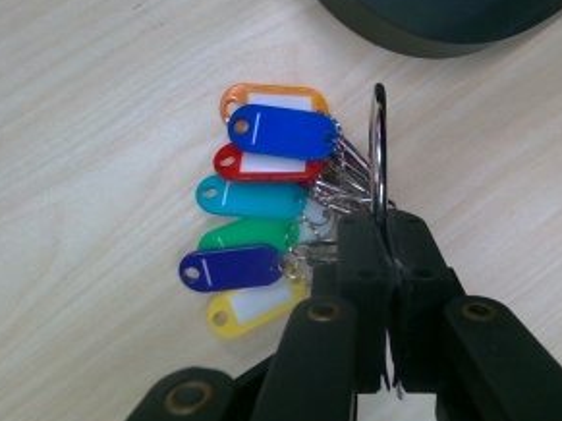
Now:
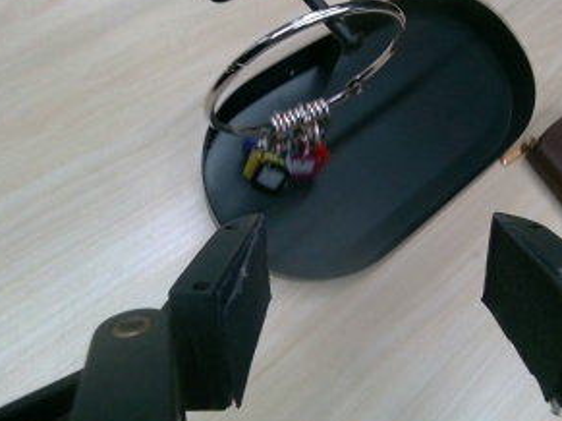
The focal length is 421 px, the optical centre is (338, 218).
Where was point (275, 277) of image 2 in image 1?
[371, 43]
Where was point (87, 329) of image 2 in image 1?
[106, 90]
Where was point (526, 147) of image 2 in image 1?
out of view
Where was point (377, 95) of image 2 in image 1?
out of view
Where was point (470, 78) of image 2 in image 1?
out of view
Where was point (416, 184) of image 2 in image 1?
out of view
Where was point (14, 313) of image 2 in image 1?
out of view
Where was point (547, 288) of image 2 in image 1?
on the gripper
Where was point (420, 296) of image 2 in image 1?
out of view
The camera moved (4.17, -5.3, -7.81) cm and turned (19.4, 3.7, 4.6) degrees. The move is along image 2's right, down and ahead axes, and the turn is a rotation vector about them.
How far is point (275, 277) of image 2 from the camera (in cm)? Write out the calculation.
Match in image 1: (371, 43)
Lens distortion: small
With the camera's turn undone = (371, 43) rotated by (-19.4, -3.7, -4.6) degrees = (335, 194)
Shift in y = 194 - 277 = -83 px
Pixels from centre = 194 - 218 = -24 px
Depth = (focal length * move down - pixels from centre * move ahead) / shift = (421 * (-5.3) - (-24) * (-7.81)) / (-83) = (-2231.3 - 187.44) / (-83) = -2418.74 / (-83) = 29.1 cm
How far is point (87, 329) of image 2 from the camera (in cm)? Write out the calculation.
Match in image 1: (106, 90)
Lens distortion: small
With the camera's turn undone = (106, 90) rotated by (-19.4, -3.7, -4.6) degrees = (75, 254)
Shift in y = 254 - 329 = -75 px
Pixels from centre = 254 - 218 = 36 px
Depth = (focal length * move down - pixels from centre * move ahead) / shift = (421 * (-5.3) - 36 * (-7.81)) / (-75) = (-2231.3 - (-281.16)) / (-75) = -1950.14 / (-75) = 26.0 cm
